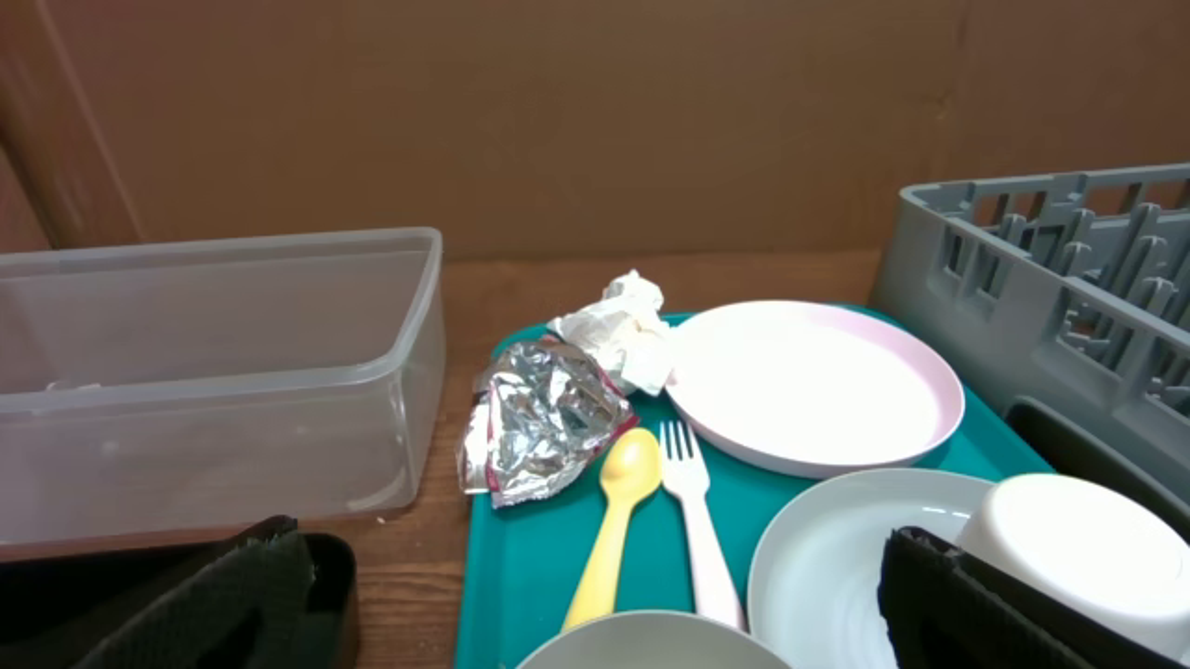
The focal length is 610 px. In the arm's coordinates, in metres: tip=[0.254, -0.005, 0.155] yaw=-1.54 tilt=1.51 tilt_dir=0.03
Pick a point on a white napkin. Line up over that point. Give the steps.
White napkin: pixel (618, 327)
Spot straight below the gripper: below the picture
Offset right in the picture ≈ 0.011 m
Offset up in the picture ≈ 0.264 m
Picture right, in the arm's axes = (cos(yaw), sin(yaw)) = (cos(-1.54), sin(-1.54)) = (0.031, -1.000)
Picture up, in the arm's axes = (-sin(yaw), cos(yaw)) = (1.000, 0.031)
Move = offset right · picture right + offset up · picture up = 0.011 · (0.031, -1.000) + 0.264 · (1.000, 0.031) = (0.264, -0.003) m
Target = tip + move = (0.254, -0.005) + (0.264, -0.003) = (0.518, -0.008) m
Length of the move = √(0.264² + (-0.003)²) = 0.264 m
Lined up before the move (within 0.02 m)? 0.264 ≥ 0.02, so no
